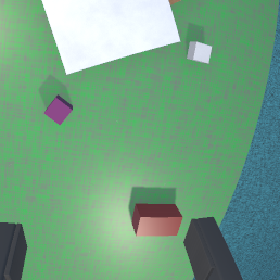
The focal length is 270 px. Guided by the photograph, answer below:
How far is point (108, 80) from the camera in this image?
0.42m

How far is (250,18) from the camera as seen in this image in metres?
0.44

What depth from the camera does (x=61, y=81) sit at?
402 millimetres

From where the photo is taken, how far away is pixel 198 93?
0.46 meters

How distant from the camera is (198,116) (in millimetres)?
476

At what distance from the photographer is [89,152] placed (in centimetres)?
45.1
